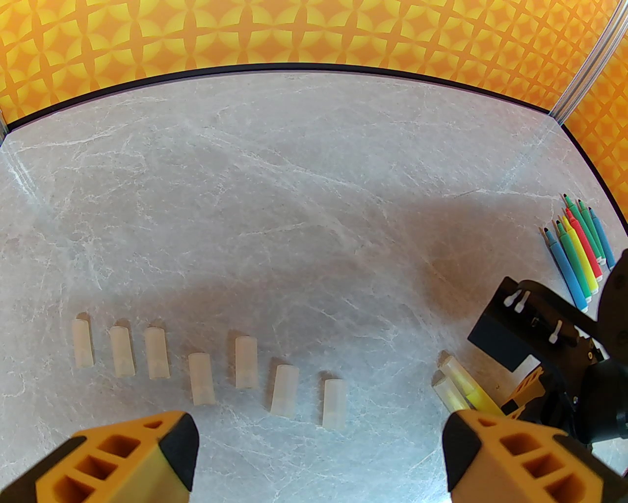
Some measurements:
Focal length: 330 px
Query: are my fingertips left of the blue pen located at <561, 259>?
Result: yes
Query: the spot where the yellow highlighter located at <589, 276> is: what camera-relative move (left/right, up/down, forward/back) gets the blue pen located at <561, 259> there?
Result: right by 64 mm, down by 23 mm, back by 2 mm
